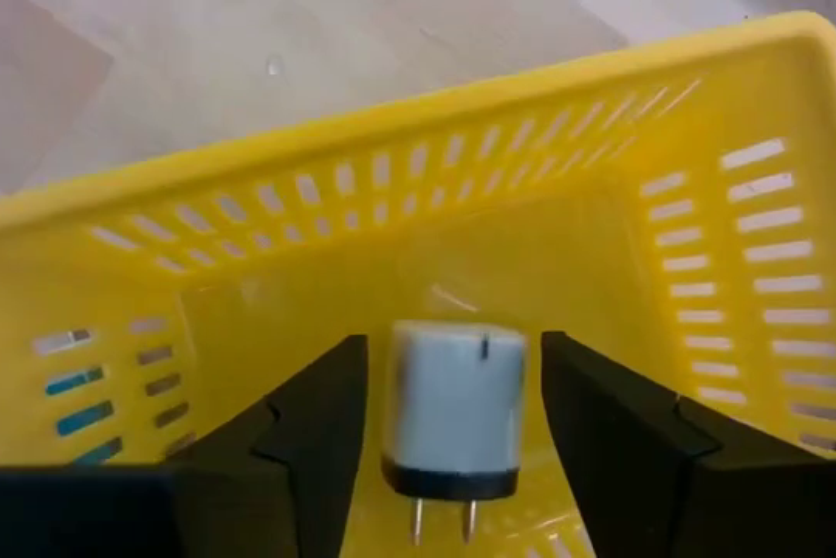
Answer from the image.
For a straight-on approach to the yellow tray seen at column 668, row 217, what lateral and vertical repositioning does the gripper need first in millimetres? right by 56, then up by 23
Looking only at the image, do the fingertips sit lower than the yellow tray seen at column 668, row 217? yes
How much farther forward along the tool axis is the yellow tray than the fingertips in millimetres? 34
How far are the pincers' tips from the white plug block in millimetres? 14
